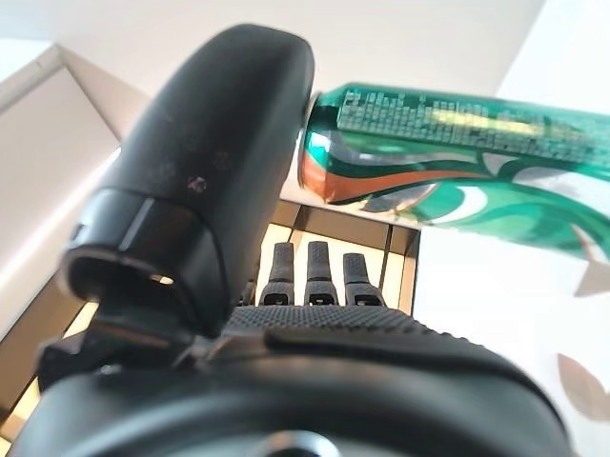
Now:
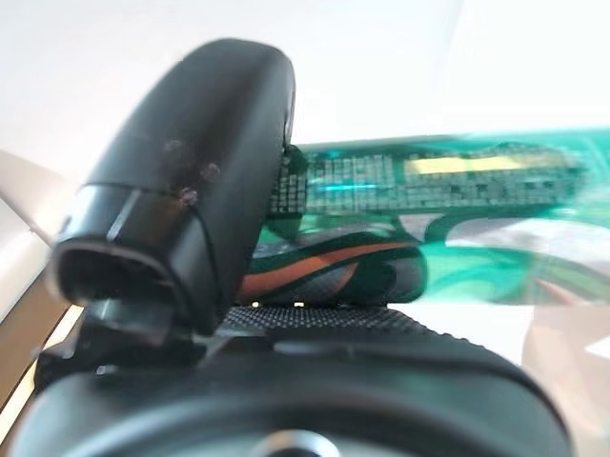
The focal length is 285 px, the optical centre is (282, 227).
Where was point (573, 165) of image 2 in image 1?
out of view
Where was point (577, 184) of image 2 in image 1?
out of view
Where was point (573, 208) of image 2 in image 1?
out of view
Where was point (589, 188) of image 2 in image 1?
out of view
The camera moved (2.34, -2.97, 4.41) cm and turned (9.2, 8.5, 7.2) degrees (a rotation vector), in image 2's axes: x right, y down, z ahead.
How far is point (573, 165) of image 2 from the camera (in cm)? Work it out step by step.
Same point in image 1: out of view, so can't triangulate
Depth: about 7.8 cm
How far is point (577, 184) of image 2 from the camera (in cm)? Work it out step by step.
Same point in image 1: out of view, so can't triangulate
Depth: about 7.6 cm
